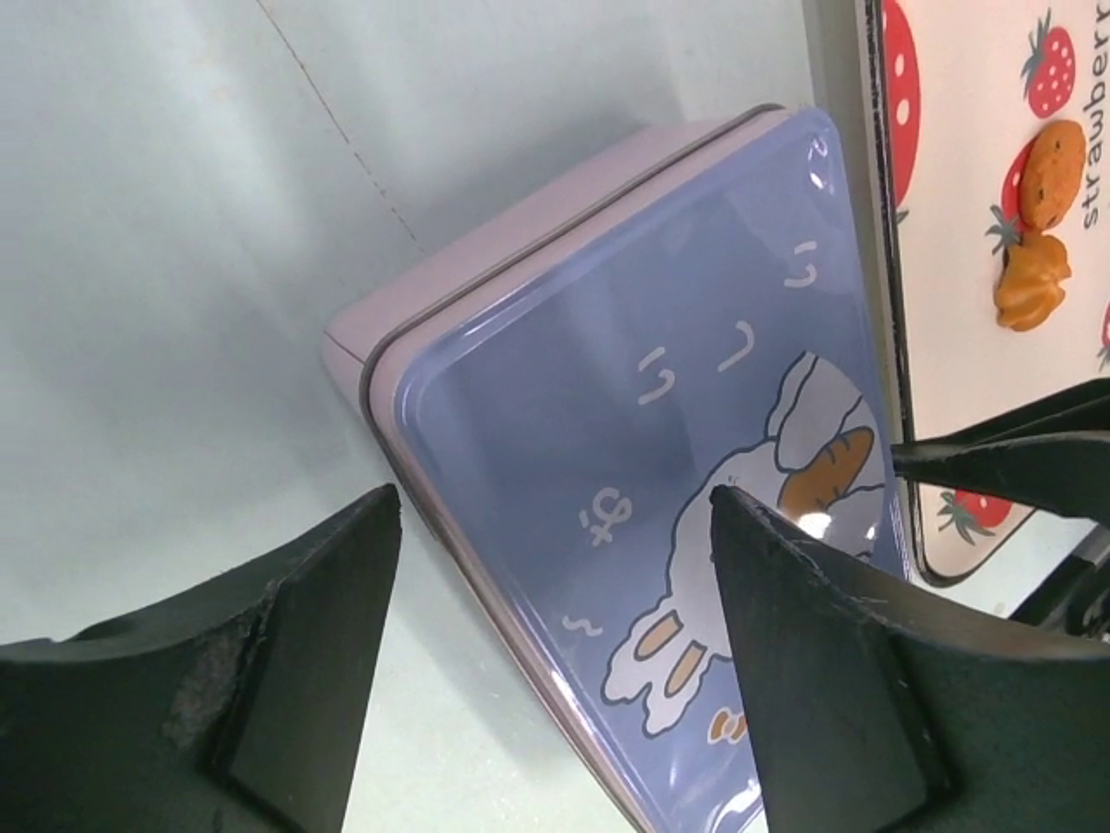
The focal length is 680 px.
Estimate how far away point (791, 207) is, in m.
0.14
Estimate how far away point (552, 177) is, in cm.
16.9
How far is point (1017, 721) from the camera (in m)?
0.05
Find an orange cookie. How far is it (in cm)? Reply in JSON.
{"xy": [1058, 157], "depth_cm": 27.3}
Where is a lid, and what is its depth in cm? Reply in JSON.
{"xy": [687, 356], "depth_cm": 14.2}
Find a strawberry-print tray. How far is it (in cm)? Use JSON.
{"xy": [973, 77], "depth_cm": 24.1}
